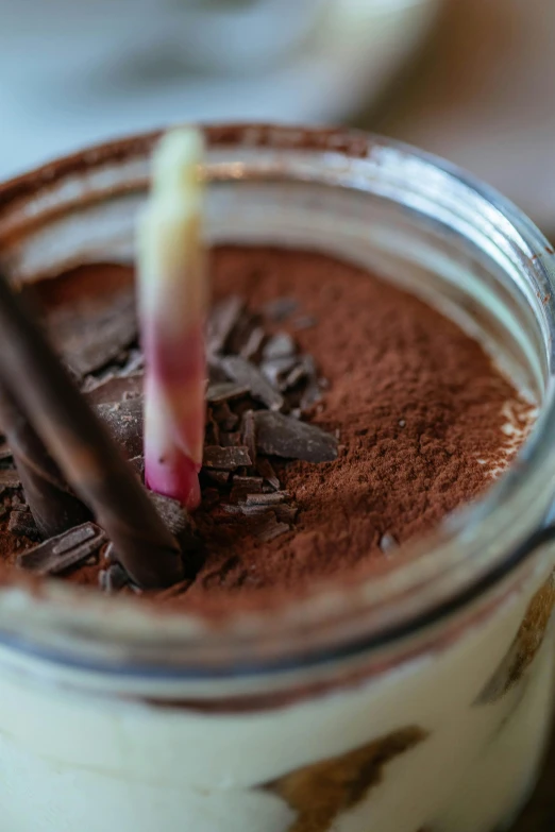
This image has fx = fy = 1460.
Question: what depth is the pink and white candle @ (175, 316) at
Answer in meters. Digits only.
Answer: 0.153

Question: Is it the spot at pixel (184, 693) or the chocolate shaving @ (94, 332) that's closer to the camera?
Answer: spot at pixel (184, 693)

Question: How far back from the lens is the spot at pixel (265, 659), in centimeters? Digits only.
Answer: 14.2

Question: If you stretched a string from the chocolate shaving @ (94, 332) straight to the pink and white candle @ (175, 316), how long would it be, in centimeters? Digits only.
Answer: 6.0

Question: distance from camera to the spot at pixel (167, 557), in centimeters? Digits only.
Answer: 16.2

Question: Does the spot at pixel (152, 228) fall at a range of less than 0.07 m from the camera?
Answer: No.

